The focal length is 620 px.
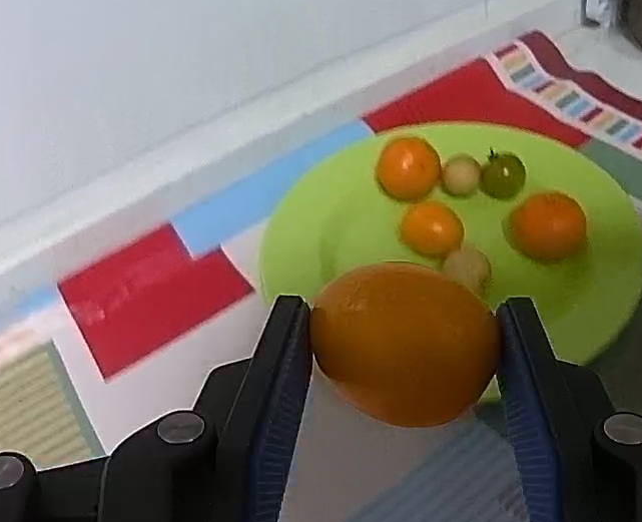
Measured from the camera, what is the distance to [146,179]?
378 mm

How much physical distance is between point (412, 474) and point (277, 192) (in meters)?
0.208

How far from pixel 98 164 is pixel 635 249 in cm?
32.0

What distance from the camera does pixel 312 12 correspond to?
387 millimetres

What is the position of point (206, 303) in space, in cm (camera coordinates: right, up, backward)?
(-6.7, -2.6, -35.8)

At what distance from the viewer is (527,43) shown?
47.7cm

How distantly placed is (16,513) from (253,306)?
0.289 metres

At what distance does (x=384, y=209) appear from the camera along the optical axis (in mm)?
383

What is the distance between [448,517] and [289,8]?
312 mm

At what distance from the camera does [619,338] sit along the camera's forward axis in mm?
293

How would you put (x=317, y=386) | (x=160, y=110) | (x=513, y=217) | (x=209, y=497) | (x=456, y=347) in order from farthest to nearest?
(x=160, y=110)
(x=513, y=217)
(x=317, y=386)
(x=456, y=347)
(x=209, y=497)

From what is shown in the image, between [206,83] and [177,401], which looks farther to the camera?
[206,83]

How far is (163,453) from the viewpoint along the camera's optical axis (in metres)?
0.076

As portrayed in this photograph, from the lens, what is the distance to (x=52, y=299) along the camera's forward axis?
358 mm

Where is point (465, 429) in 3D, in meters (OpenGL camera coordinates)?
(0.065, -0.081, -0.277)

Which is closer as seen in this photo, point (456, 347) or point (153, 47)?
point (456, 347)

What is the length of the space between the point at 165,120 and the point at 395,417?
0.305 meters

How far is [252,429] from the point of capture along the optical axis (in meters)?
0.083

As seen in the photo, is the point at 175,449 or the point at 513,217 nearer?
the point at 175,449

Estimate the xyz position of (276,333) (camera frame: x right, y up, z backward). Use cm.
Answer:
(-0.8, -1.2, -10.6)

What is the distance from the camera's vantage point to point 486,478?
25.8 centimetres

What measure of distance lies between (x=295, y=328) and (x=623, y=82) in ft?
1.511

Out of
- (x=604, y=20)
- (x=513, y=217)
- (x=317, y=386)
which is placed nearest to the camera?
(x=317, y=386)
